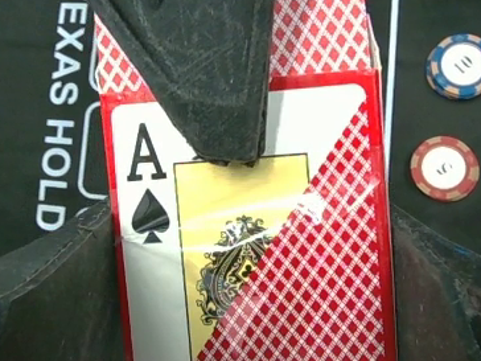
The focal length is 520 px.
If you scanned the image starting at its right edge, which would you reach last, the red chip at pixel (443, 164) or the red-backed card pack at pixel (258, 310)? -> the red-backed card pack
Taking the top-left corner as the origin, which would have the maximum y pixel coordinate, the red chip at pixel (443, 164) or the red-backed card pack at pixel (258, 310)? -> the red-backed card pack
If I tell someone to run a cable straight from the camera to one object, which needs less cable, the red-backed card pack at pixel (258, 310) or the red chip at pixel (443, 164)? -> the red-backed card pack
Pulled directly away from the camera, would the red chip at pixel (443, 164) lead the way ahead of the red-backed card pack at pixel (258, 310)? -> yes
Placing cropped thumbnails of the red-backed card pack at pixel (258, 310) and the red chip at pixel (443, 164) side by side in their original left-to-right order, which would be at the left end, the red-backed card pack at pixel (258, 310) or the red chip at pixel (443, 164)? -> the red-backed card pack
